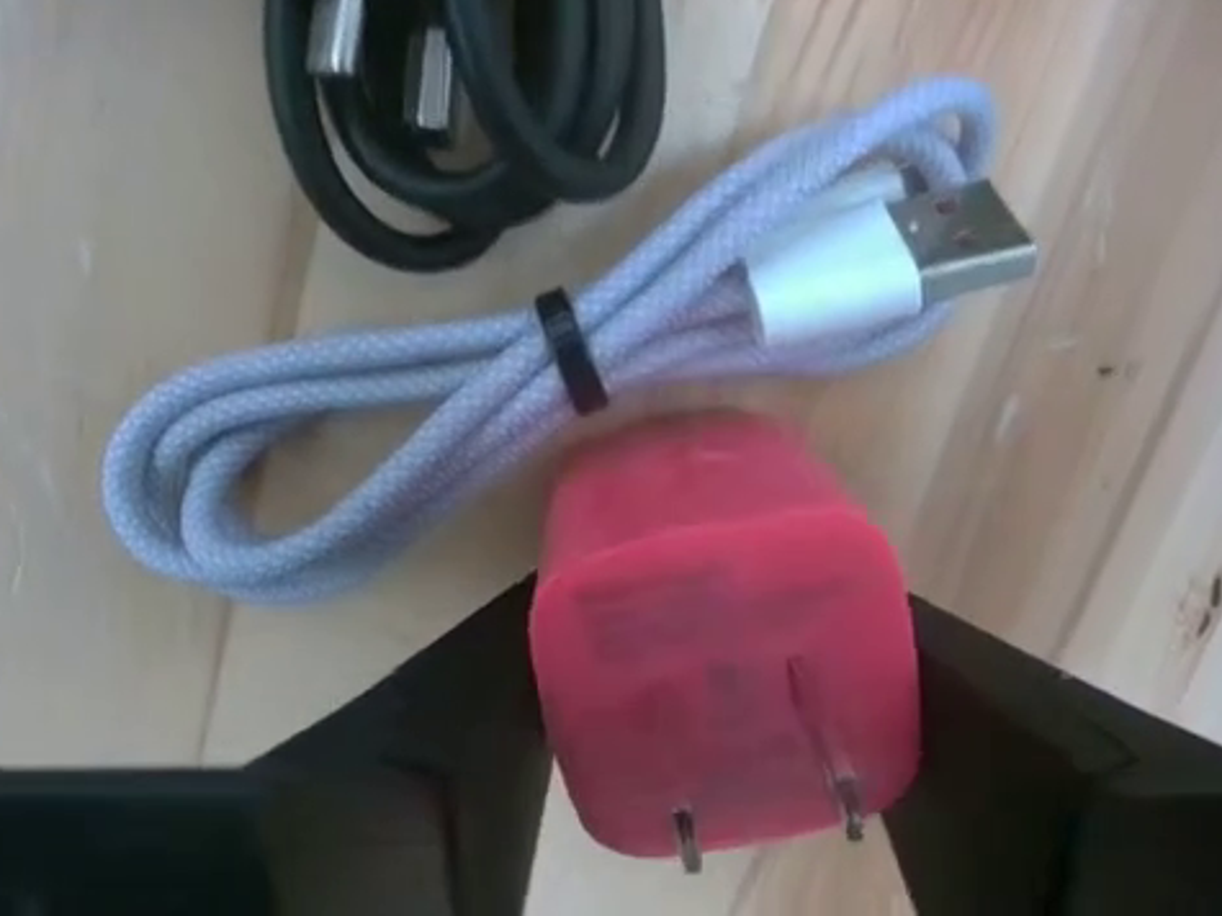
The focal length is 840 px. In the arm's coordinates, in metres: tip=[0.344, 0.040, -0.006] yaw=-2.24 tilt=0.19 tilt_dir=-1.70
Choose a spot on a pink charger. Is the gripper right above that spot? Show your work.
Pink charger: pixel (726, 662)
Going straight down, the gripper lands at: (702, 601)
Offset right in the image ~ -0.006 m (as if seen from straight overhead; perspective puts the point's pixel right of the landing spot)
Offset up in the image ~ 0.009 m (as if seen from straight overhead; perspective puts the point's pixel below the landing spot)
Image right, in the arm's axes = (cos(yaw), sin(yaw)) = (cos(-2.24), sin(-2.24)) = (-0.620, -0.784)
Image up, in the arm's axes = (-sin(yaw), cos(yaw)) = (0.784, -0.620)
Move = offset right * image right + offset up * image up = -0.006 * (-0.620, -0.784) + 0.009 * (0.784, -0.620) = (0.011, -0.001) m
Goal = tip + move = (0.344, 0.040) + (0.011, -0.001) = (0.355, 0.039) m
Length of the move = sqrt(0.011**2 + (-0.001)**2) = 0.011 m
Lined up (within 0.02 m)? 0.011 < 0.02, so yes
